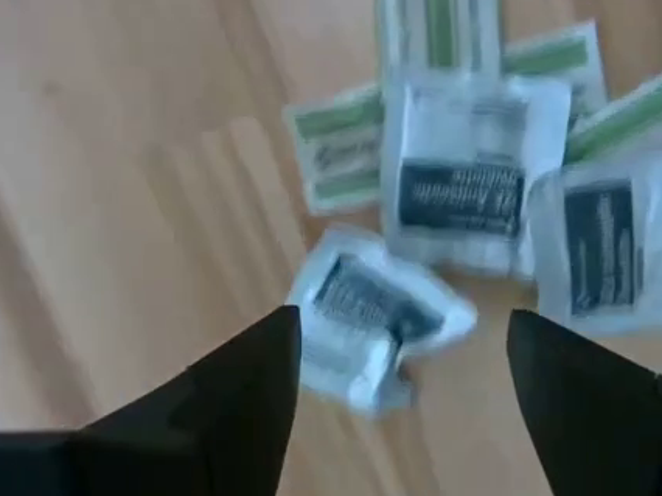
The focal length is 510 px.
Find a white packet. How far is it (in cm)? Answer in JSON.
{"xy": [474, 140], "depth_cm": 14.2}
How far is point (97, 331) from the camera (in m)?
0.162
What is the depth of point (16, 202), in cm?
15.6
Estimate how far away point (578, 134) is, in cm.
14.1
